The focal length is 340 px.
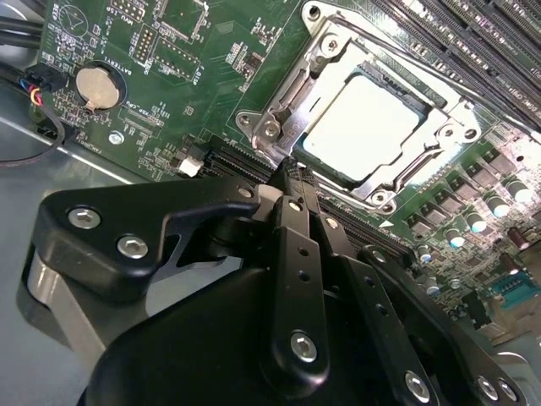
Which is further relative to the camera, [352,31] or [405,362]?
[352,31]

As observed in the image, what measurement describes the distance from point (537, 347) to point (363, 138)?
0.547 ft

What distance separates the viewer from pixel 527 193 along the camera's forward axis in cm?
16.8

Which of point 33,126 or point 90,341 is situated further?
point 33,126

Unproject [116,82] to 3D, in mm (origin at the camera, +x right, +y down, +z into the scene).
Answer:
(-70, -55, 154)

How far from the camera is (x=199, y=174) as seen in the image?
0.176 m

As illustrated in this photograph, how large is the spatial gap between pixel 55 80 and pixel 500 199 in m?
0.230

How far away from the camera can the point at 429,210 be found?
18.4 centimetres

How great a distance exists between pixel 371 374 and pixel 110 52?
0.161m

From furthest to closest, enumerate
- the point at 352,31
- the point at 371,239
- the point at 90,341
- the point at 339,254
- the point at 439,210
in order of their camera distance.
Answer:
1. the point at 371,239
2. the point at 439,210
3. the point at 352,31
4. the point at 339,254
5. the point at 90,341

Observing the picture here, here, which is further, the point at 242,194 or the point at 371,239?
the point at 371,239

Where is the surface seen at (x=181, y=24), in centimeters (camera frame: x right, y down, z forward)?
(-3.7, -7.5, 14.1)

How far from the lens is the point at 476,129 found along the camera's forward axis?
15.7cm

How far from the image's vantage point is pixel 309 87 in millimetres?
147

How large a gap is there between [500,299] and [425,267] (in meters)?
0.057

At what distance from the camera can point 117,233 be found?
72 millimetres

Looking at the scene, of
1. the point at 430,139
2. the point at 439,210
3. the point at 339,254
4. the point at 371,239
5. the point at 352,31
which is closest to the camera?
the point at 339,254

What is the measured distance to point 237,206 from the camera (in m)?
0.104

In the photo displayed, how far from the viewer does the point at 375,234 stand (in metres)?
0.199

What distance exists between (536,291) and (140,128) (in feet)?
0.831

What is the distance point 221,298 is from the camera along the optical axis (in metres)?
0.074

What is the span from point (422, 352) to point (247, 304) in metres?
0.054

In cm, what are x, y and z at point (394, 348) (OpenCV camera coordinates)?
(2.7, 3.2, 7.1)
